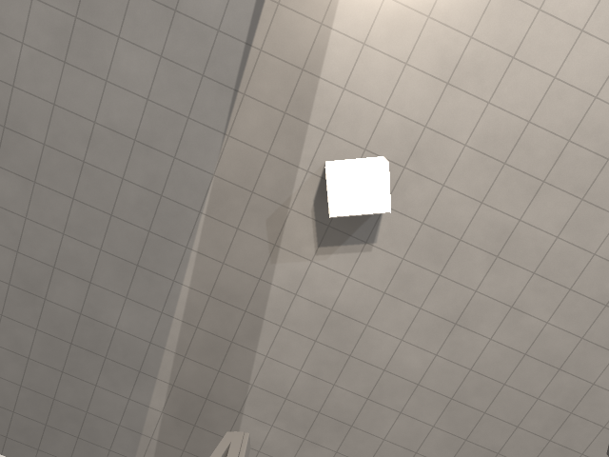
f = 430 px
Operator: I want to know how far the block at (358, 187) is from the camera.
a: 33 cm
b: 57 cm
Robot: a
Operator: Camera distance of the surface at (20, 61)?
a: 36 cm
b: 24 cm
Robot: a
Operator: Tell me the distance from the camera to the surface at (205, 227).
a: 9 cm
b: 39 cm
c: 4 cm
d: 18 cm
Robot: b
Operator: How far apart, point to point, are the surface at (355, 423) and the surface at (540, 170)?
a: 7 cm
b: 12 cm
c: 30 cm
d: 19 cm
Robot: c
